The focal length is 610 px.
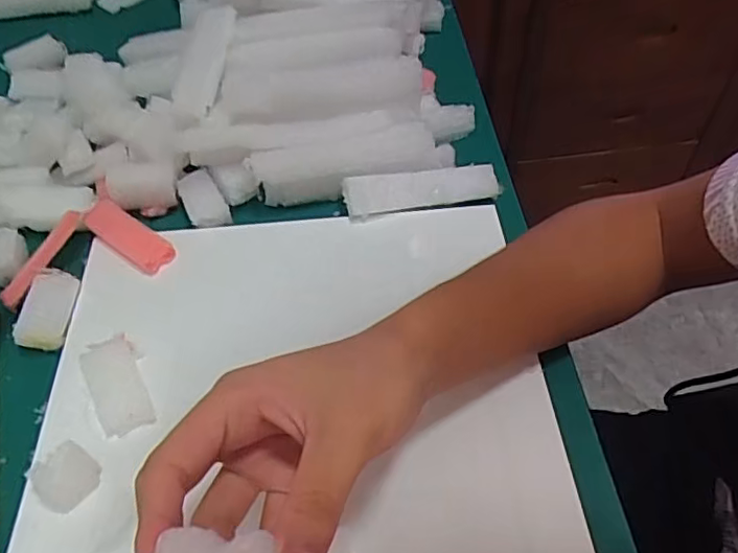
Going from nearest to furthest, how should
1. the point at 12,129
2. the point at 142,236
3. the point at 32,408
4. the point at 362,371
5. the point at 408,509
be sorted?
the point at 362,371 < the point at 408,509 < the point at 32,408 < the point at 142,236 < the point at 12,129

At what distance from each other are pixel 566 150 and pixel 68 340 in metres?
0.994

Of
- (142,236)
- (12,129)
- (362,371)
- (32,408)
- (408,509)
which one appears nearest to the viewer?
(362,371)

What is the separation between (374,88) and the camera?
46.3 centimetres

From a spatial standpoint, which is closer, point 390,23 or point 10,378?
point 10,378

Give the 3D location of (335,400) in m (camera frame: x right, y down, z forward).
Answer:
(-0.013, 0.049, 0.241)

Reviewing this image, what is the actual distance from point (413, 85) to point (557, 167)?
0.788 metres

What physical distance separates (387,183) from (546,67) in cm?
63.8

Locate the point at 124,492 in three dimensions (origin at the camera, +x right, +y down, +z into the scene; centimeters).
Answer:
(-13.4, 11.9, 33.7)

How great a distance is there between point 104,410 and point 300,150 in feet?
0.712

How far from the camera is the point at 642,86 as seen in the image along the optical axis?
1.051 metres

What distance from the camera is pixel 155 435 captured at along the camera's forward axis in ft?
1.172

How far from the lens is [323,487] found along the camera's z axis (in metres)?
0.222

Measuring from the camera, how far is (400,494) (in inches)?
12.91

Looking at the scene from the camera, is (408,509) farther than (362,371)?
Yes

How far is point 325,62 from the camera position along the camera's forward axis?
467 mm

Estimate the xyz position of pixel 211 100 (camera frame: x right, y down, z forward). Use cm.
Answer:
(-11.8, -13.3, 46.0)

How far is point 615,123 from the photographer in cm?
111.5

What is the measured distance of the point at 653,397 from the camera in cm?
113.1

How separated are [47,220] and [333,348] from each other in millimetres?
293

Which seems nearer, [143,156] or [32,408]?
[32,408]

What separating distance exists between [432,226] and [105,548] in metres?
0.293

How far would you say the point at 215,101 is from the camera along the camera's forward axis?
1.510 ft
